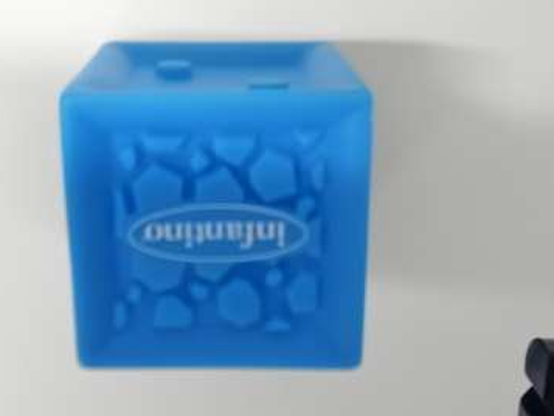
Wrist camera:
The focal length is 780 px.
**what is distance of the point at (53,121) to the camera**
0.181 metres

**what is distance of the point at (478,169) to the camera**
0.192 metres

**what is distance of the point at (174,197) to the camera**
0.138 metres

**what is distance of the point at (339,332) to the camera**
0.148 metres

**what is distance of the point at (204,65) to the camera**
0.163 metres

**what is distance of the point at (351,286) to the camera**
0.145 metres

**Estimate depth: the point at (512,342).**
0.209 metres

